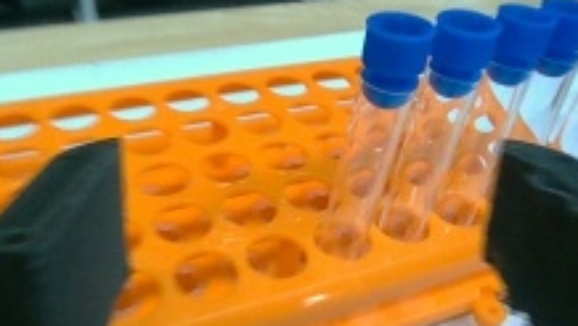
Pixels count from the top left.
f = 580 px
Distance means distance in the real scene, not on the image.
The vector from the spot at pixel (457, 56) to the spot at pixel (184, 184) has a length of 10 centimetres.
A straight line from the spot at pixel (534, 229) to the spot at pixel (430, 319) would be 12 centimetres long.
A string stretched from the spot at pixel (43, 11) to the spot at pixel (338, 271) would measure 184 centimetres.
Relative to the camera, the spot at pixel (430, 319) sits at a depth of 20 centimetres.
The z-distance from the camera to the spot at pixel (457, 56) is 15 centimetres.
